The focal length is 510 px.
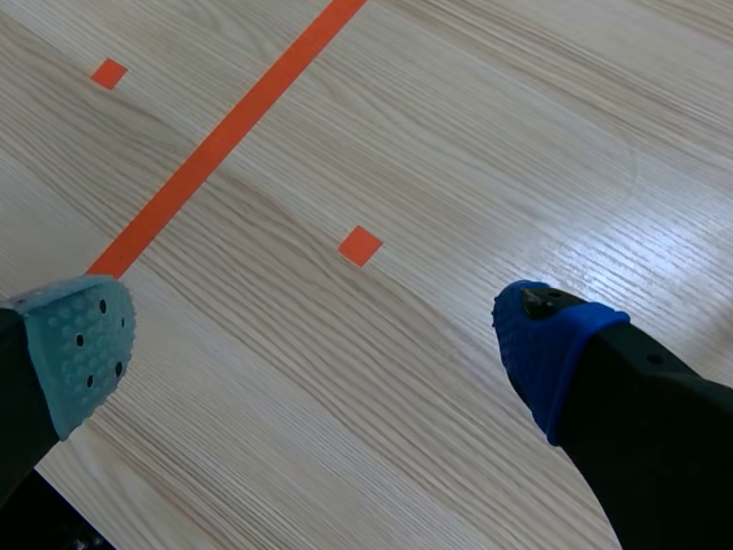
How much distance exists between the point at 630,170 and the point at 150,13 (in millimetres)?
344

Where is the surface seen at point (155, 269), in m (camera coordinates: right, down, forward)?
(-0.127, -0.004, 0.307)

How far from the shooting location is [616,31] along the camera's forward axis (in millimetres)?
336

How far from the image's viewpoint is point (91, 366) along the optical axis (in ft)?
0.34

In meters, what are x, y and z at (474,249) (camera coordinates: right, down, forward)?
(0.062, -0.015, 0.298)

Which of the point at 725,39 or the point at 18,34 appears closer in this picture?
the point at 725,39

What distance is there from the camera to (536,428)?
26.6 centimetres

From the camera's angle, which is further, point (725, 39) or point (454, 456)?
point (725, 39)

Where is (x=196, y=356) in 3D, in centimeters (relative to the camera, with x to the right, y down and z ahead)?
(-9.7, 4.7, 29.0)

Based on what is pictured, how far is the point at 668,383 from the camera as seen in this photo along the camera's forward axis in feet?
0.24

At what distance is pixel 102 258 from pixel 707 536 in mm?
324

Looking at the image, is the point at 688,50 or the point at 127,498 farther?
the point at 688,50

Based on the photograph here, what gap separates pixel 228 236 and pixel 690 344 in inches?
10.56

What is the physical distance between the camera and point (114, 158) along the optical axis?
33.2 cm

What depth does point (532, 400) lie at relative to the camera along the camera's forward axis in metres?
0.11

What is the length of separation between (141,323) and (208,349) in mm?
45

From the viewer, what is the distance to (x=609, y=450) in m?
0.09

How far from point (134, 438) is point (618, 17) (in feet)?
1.31

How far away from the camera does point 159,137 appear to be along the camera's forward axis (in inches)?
13.17

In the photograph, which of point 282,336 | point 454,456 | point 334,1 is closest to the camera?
point 454,456

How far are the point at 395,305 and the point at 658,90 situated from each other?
21.6cm

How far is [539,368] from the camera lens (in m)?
0.10

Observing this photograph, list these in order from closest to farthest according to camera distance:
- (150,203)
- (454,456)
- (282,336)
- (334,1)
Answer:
(454,456), (282,336), (150,203), (334,1)
